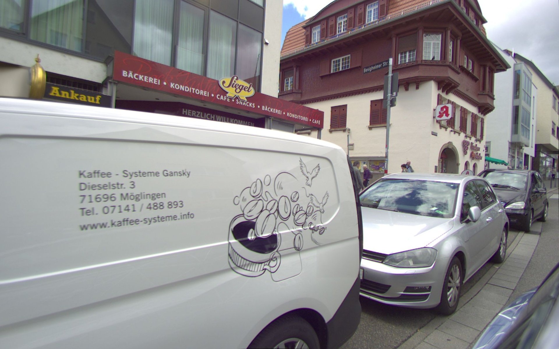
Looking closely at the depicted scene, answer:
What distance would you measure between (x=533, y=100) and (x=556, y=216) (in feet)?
95.0

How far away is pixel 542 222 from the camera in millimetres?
8603

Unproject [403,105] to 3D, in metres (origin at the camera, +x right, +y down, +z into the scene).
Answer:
(7.52, -3.71, 16.97)

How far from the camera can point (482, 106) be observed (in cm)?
1991

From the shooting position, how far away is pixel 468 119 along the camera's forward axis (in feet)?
60.3

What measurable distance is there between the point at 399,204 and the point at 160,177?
4.79 metres

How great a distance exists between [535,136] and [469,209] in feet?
128

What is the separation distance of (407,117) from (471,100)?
609 centimetres

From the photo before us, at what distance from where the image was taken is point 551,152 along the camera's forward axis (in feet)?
123

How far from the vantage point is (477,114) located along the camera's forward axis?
1957cm

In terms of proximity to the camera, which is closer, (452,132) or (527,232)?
(527,232)

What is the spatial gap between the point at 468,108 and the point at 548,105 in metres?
26.0

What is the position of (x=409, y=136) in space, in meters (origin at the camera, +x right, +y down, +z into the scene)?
(7.45, -1.84, 16.08)

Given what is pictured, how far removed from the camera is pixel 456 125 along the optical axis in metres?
17.4

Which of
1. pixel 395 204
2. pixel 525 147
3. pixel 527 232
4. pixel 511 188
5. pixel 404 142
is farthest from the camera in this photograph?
pixel 525 147

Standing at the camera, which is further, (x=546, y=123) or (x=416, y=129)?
(x=546, y=123)

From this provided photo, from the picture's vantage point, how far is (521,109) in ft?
82.9

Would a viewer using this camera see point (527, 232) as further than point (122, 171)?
Yes

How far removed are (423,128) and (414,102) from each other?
4.98ft

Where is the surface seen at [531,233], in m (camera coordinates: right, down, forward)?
(6.15, 1.45, 6.95)

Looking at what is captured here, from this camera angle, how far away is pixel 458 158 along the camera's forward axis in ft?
58.2

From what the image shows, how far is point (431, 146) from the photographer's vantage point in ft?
50.0

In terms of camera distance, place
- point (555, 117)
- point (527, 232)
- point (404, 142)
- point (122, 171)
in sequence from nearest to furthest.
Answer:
point (122, 171), point (527, 232), point (404, 142), point (555, 117)
